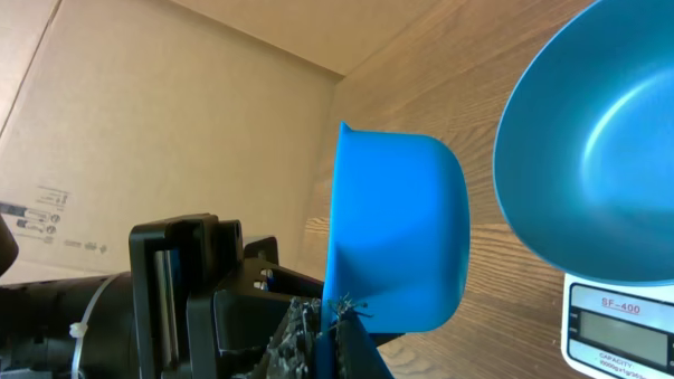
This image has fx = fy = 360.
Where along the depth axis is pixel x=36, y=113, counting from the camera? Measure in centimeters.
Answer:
70.3 cm
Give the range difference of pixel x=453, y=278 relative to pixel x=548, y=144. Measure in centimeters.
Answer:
-15.1 cm
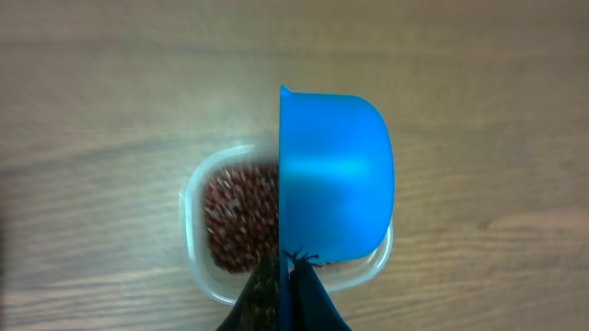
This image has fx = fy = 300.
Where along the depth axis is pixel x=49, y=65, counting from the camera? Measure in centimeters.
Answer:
26.3 cm
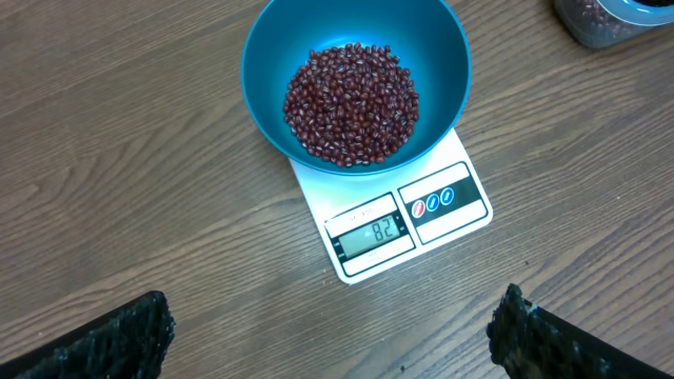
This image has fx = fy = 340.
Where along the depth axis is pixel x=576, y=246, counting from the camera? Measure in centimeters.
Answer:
31.6 cm
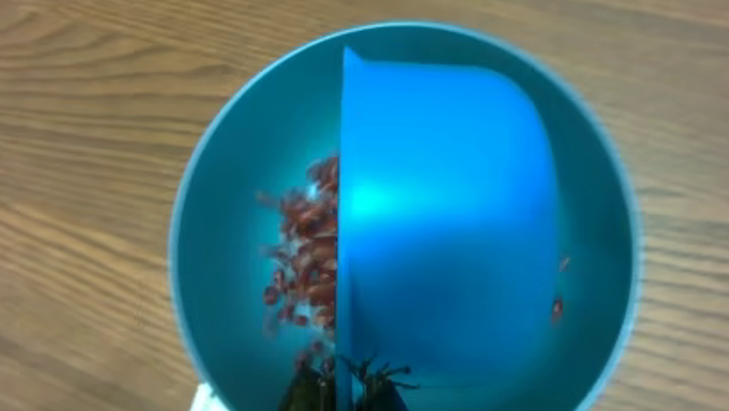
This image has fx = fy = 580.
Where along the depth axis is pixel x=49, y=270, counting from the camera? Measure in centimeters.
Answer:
33.3 cm
